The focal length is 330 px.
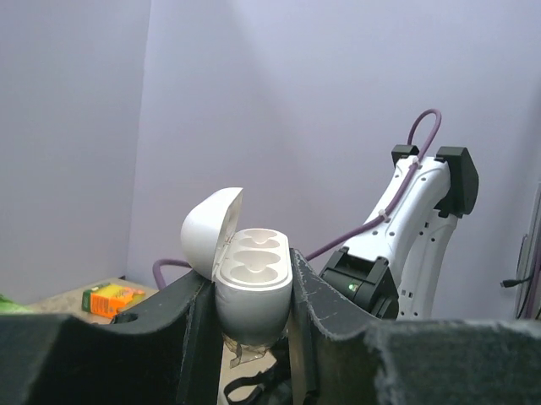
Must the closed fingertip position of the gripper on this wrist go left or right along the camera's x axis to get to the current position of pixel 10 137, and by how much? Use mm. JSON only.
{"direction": "left", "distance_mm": 516}

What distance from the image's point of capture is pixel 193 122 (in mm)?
917

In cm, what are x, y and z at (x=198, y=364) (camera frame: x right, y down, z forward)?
(-2.0, 4.2, 8.5)

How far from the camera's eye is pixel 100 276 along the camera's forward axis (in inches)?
36.52

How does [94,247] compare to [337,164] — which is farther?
[94,247]

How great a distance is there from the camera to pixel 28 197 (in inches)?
27.43

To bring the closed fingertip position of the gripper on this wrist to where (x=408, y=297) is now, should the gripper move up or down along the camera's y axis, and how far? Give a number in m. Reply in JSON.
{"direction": "down", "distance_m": 0.105}

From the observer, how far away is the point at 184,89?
0.919 meters

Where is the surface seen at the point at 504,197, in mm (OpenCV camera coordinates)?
(487, -16, 696)

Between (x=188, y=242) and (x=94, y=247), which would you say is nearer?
(x=188, y=242)

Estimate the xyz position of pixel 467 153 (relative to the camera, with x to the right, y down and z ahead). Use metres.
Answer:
(0.249, -0.066, 0.424)

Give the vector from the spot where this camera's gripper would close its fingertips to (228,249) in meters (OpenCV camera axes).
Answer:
(-0.009, -0.008, -0.029)

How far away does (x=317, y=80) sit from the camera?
2.638 feet

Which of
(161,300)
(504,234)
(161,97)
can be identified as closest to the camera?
(161,300)

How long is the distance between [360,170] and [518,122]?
1.097ft

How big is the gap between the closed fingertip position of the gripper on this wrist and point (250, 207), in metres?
0.734

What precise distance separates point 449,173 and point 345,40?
1.656ft

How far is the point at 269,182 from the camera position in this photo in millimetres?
859

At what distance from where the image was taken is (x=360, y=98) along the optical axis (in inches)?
30.50

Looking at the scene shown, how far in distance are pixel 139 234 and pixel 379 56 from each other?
818 millimetres

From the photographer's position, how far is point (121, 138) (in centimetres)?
91.0

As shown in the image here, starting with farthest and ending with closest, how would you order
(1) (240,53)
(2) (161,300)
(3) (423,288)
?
(1) (240,53) → (3) (423,288) → (2) (161,300)

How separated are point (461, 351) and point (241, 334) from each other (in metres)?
0.076

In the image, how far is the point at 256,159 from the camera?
2.841 ft

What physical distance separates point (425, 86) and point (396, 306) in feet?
1.884

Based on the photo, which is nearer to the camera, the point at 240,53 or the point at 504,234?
the point at 504,234

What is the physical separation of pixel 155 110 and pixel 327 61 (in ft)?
1.666
